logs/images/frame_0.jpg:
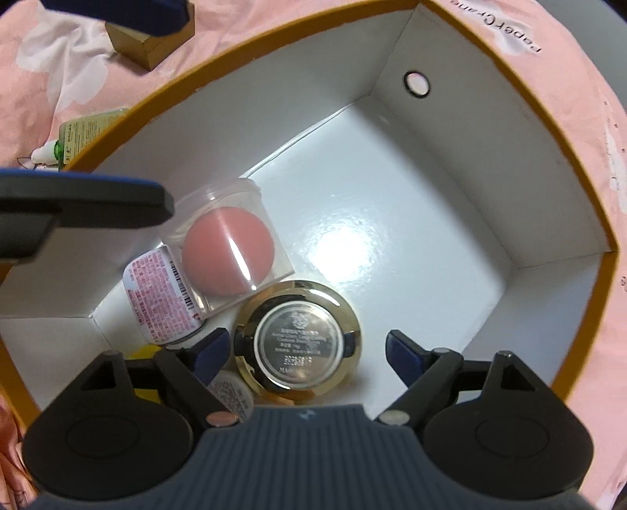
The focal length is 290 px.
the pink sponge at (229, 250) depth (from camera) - 15.3 centimeters
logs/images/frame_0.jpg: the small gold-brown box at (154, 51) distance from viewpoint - 17.2 centimeters
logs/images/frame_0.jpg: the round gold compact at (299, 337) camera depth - 15.4 centimeters
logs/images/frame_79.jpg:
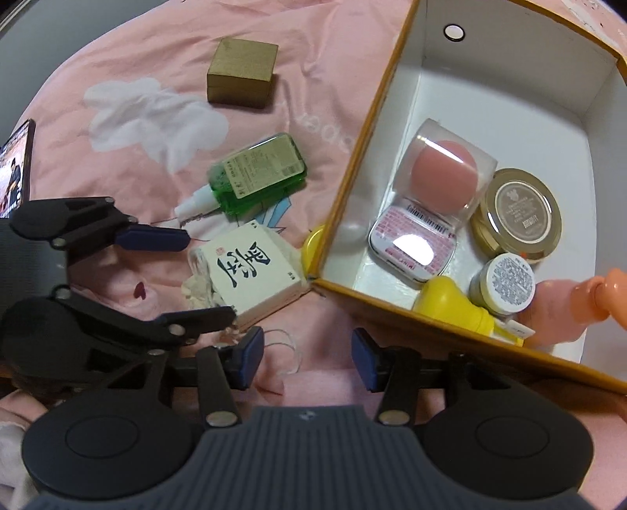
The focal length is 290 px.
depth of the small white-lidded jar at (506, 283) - 15.4 centimeters
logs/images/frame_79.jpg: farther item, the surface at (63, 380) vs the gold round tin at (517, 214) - The gold round tin at (517, 214)
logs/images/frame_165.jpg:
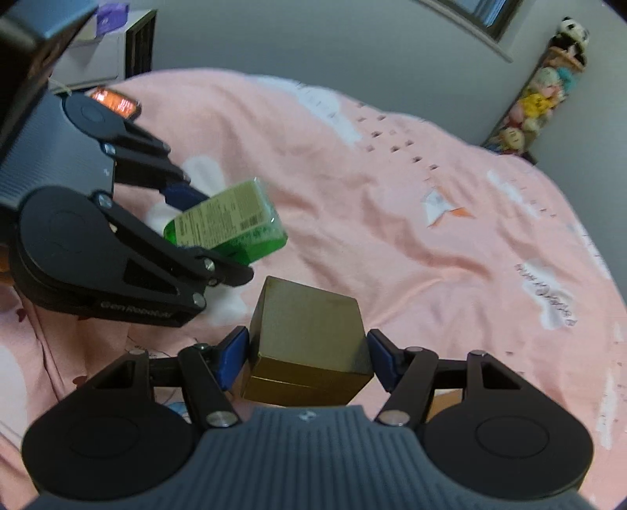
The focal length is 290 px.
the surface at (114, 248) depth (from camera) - 9.1 centimeters
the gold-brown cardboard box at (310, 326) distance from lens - 12.5 centimeters
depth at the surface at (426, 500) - 3.3 centimeters
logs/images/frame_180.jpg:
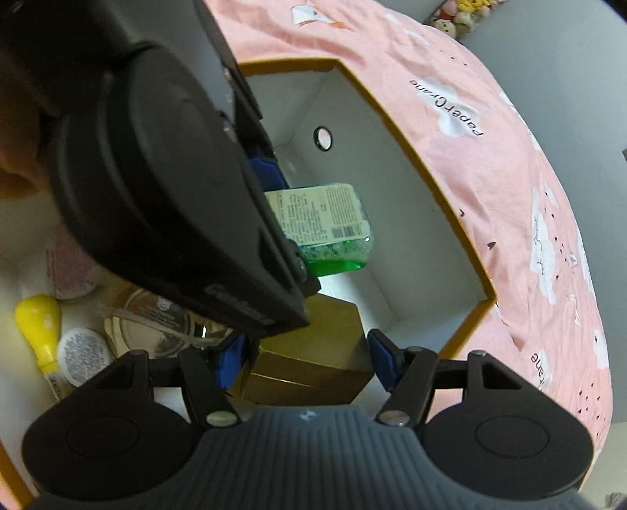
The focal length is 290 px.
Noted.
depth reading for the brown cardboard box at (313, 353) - 11.5 centimeters
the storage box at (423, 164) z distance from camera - 18.2 centimeters
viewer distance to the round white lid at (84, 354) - 14.1 centimeters
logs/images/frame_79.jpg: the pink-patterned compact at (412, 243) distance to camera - 20.0 centimeters
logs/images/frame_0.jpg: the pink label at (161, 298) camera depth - 17.0 centimeters
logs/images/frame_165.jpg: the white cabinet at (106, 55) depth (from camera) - 61.8 centimeters
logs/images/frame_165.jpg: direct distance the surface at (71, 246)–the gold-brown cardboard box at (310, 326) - 9.9 centimeters
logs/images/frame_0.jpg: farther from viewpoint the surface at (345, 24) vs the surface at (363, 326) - The surface at (363, 326)
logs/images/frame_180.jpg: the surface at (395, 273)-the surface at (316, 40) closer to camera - The surface at (395, 273)
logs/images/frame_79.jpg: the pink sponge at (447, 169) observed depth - 18.0 centimeters
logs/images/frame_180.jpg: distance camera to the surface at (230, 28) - 26.1 centimeters
